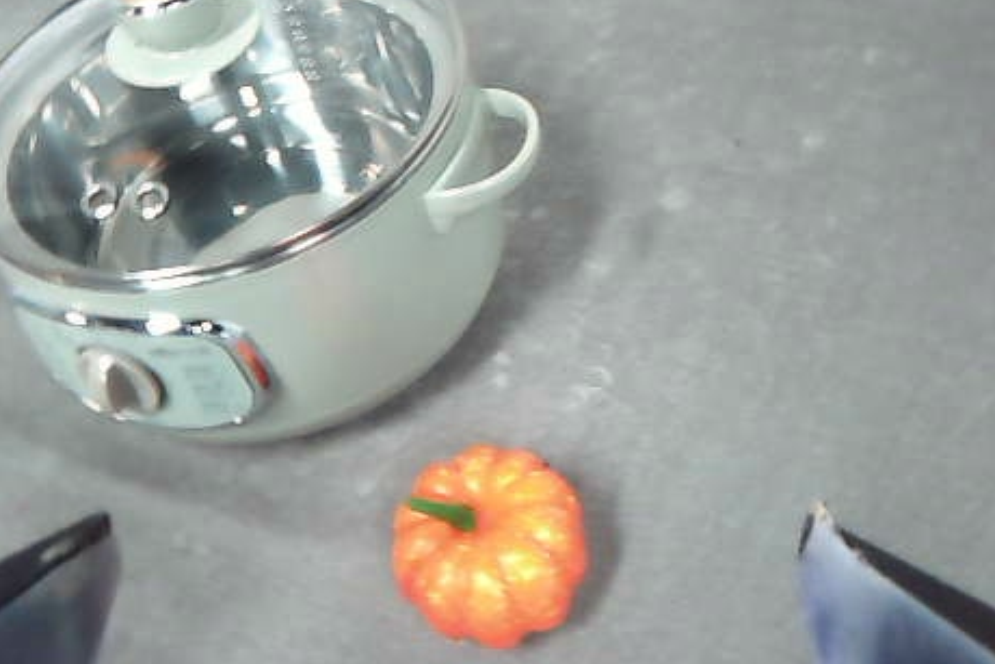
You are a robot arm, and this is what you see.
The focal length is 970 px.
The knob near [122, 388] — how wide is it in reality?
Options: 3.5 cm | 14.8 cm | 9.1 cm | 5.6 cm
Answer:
3.5 cm
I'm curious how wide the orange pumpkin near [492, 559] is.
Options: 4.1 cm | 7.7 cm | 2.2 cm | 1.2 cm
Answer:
7.7 cm
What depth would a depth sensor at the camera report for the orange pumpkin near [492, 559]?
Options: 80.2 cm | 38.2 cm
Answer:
38.2 cm
